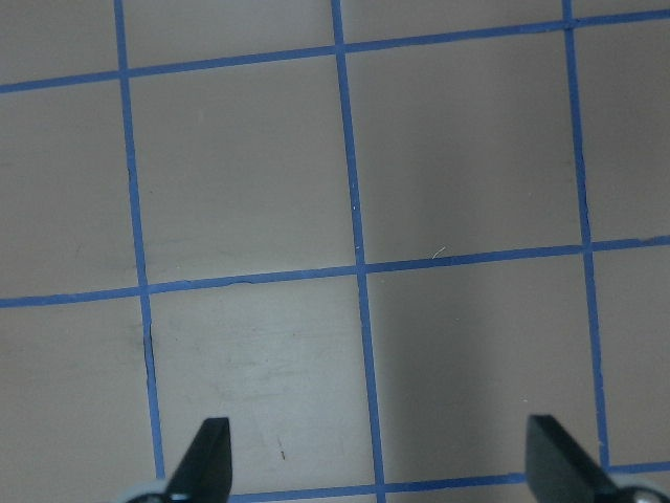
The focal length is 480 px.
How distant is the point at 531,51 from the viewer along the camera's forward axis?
518 millimetres

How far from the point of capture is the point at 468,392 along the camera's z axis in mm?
523

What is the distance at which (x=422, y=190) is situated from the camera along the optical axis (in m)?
0.524

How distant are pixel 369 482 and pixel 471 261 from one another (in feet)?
0.870

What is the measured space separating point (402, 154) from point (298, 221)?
13.4cm

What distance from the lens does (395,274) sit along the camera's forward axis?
526 millimetres

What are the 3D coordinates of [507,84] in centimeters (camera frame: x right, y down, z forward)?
(18.0, -17.8, 52.0)

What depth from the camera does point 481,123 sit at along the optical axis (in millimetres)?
521

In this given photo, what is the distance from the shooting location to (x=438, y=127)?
52.3 centimetres

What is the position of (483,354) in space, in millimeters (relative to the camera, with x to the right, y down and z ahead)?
(154, 112, 522)

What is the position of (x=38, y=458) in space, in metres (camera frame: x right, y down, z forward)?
(-0.341, 0.235, 0.544)

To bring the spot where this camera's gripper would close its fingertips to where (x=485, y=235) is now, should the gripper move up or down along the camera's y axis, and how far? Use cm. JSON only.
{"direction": "up", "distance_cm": 7.5}

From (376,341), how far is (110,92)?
0.403 m

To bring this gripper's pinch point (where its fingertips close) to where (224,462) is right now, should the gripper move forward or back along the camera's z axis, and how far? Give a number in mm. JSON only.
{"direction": "back", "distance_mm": 22}

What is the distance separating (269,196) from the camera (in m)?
0.532

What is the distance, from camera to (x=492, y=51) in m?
0.520

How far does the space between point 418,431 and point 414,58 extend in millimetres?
404

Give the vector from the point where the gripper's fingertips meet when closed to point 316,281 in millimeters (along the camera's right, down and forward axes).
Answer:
(-37, -25, 369)

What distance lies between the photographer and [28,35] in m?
0.543

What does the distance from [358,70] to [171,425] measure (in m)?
0.442

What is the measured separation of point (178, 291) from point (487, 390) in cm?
35.4

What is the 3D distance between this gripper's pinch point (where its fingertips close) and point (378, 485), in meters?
0.418
